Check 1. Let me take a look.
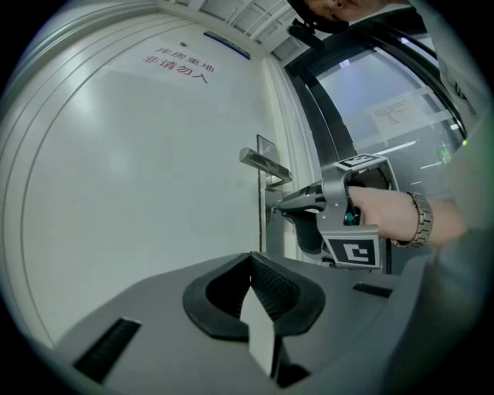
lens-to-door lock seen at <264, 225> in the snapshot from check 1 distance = 23.9 cm.
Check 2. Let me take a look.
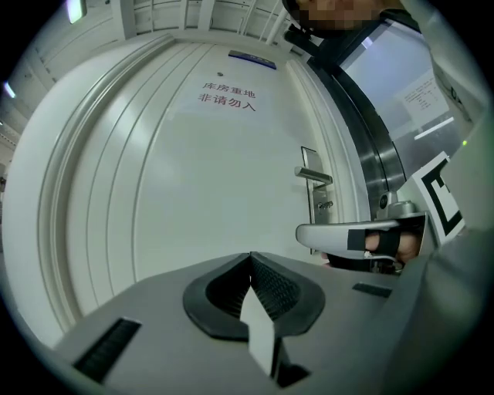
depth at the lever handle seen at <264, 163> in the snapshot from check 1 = 18.2 cm.
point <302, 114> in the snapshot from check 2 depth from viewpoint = 40.2 cm.
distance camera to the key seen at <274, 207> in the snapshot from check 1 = 26.0 cm.
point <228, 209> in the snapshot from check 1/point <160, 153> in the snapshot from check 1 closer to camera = Point <160, 153> in the snapshot from check 1.
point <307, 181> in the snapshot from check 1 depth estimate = 32.2 cm.
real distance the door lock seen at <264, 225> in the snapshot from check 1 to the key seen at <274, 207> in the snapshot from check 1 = 4.7 cm.
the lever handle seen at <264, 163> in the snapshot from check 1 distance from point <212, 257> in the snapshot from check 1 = 17.0 cm.
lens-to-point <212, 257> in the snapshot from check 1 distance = 16.7 cm.
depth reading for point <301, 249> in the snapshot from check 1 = 16.4 cm.
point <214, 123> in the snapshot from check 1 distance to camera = 21.3 cm.
